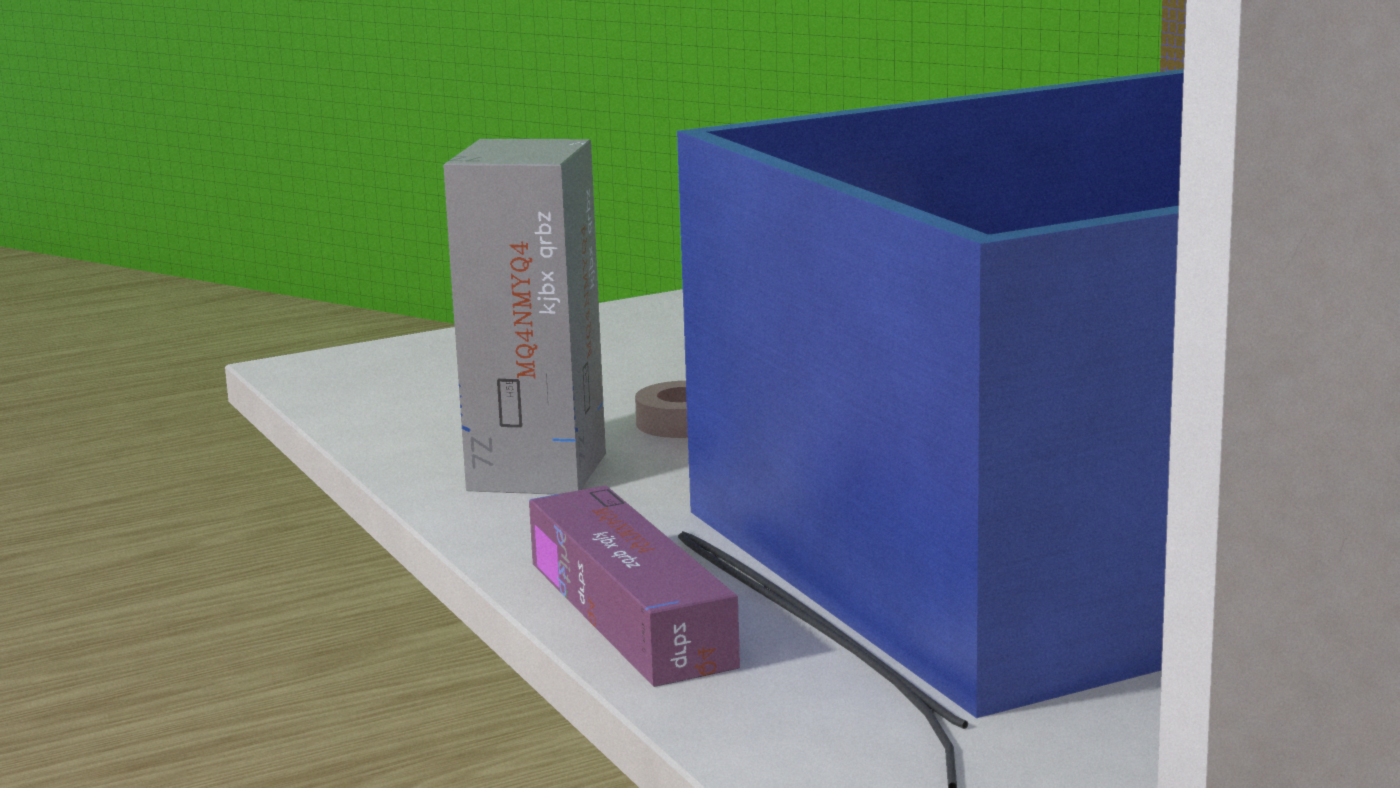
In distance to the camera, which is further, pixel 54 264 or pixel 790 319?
pixel 54 264

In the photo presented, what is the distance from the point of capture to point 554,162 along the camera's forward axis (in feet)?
3.975

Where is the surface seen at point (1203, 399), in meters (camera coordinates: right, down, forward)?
(0.131, 0.001, 0.564)

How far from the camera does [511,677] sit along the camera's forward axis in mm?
2837

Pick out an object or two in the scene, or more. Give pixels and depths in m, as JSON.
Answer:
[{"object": "box", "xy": [635, 585], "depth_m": 1.036}]

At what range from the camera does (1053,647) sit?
98.5 cm

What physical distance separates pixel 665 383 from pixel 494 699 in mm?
1447

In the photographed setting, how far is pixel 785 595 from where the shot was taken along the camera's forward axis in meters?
1.107

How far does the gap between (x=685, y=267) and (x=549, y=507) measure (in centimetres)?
15.4

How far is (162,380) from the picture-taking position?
13.624ft

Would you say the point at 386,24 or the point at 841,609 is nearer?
the point at 841,609

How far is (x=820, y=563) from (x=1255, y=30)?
1.950ft

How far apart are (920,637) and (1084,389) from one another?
0.477 feet

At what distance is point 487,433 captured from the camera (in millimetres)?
1264

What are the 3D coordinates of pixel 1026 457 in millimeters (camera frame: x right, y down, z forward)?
(143, 28, 949)

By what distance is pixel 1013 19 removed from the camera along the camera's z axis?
3.566m

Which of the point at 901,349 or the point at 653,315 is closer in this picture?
the point at 901,349

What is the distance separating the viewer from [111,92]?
4875mm
